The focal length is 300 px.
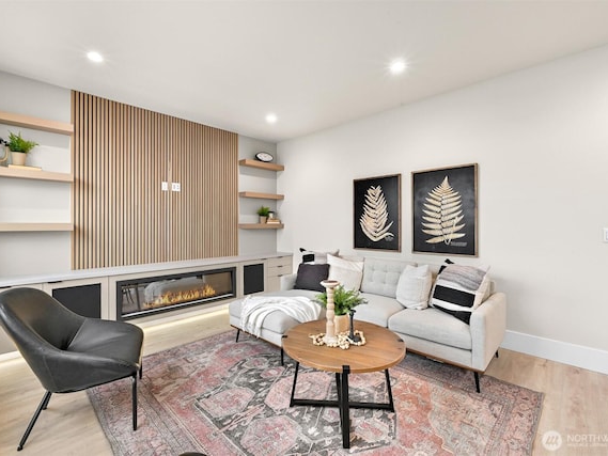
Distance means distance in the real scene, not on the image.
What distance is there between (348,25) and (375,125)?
1.99m

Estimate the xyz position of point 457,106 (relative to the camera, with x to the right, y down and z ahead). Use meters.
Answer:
(1.73, -1.38, 3.42)

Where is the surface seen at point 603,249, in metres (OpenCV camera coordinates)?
(2.59, 0.18, 2.65)

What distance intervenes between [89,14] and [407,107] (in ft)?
11.0

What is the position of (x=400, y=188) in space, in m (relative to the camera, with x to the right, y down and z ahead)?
(1.23, -0.51, 3.88)

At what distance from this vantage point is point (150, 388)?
234 centimetres

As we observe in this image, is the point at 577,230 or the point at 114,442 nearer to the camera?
the point at 114,442

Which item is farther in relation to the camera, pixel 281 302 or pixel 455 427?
pixel 281 302

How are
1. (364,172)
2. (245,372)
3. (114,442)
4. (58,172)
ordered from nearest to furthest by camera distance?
1. (114,442)
2. (245,372)
3. (58,172)
4. (364,172)

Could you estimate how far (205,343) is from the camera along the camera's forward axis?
10.5 feet

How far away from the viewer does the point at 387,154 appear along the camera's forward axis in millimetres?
4055

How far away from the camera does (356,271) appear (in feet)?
12.0

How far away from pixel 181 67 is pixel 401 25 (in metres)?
2.03

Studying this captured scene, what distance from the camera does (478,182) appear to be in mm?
3264

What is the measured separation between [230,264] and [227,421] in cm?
260

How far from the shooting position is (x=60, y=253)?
3294mm

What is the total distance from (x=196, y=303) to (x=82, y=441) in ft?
7.64

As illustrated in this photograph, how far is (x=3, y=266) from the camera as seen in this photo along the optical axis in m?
2.98

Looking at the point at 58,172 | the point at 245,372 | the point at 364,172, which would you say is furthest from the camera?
the point at 364,172

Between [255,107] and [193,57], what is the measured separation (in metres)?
1.24

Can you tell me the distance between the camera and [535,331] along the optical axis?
9.74 ft

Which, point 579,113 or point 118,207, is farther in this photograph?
point 118,207

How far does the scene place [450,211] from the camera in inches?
136
